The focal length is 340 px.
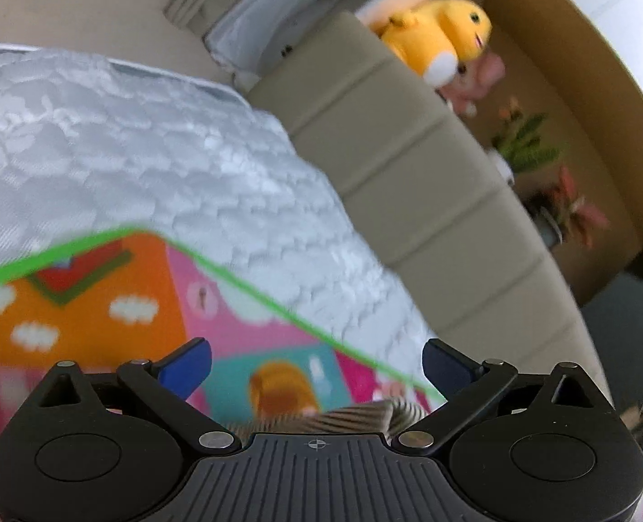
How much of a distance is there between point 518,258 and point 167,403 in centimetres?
73.3

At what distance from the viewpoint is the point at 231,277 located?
32.2 cm

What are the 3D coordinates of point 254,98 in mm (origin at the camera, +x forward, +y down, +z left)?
(737, -389, 159)

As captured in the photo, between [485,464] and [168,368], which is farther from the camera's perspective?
[168,368]

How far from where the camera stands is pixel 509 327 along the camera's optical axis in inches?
26.31

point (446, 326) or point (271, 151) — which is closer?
point (271, 151)

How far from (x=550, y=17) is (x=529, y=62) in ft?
1.004

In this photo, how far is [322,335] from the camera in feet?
1.260

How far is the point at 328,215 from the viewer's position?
632 millimetres

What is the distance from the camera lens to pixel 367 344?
470 mm

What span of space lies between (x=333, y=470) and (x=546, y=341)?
80.3 centimetres

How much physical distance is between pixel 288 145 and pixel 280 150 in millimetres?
62

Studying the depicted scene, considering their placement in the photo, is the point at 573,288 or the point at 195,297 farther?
the point at 573,288

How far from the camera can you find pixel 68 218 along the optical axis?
210 mm

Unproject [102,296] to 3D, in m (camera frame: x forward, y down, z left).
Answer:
(0.192, 0.024, 0.146)

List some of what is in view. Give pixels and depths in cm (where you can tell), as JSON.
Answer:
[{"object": "striped garment", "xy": [360, 418]}, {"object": "play mat", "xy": [87, 314], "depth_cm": 17.6}, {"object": "yellow plush toy", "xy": [442, 36], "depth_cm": 72.8}, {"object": "white textured bedspread", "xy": [133, 151], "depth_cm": 31.3}]

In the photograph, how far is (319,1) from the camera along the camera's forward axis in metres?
1.062

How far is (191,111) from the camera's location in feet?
1.476
